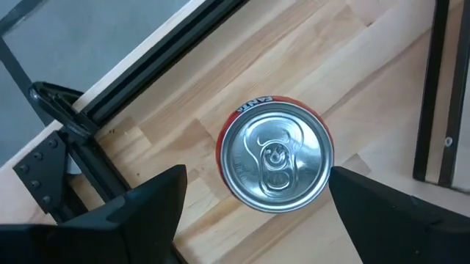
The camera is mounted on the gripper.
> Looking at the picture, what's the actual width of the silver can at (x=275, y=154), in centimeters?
5.6 cm.
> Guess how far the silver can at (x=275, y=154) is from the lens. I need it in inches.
4.6 in.
